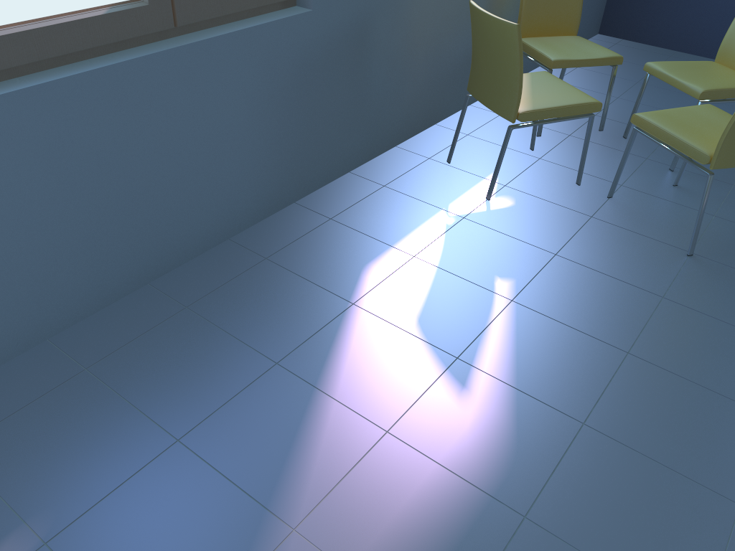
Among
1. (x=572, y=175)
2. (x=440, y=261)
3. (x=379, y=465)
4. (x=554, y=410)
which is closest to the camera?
(x=379, y=465)

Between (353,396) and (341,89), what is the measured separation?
1.31 meters

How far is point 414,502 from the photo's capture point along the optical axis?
4.83 feet

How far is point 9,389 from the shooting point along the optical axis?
5.55 feet

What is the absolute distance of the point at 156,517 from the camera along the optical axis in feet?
4.63

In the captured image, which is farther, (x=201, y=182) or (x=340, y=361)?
(x=201, y=182)

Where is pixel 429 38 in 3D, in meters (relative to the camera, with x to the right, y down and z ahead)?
(0.28, -1.07, 2.87)

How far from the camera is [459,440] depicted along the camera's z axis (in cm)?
162

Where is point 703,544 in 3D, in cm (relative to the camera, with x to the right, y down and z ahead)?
(75, 60, 142)

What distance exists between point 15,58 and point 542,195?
197 centimetres

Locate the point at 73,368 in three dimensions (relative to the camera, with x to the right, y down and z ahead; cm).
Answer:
(-81, 26, 176)

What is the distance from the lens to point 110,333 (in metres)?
1.88

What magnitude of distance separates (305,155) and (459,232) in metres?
0.67

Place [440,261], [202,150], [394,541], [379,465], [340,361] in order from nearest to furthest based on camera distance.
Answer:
[394,541], [379,465], [340,361], [202,150], [440,261]

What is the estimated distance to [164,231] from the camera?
205cm

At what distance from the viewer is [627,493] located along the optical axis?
1.52 meters

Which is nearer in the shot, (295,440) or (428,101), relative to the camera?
(295,440)

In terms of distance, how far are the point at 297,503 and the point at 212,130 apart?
1.20m

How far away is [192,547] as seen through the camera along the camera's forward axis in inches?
53.5

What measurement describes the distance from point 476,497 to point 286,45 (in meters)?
1.56

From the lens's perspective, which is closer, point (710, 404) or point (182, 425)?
point (182, 425)

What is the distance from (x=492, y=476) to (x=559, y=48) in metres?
2.33

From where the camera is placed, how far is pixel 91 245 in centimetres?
184
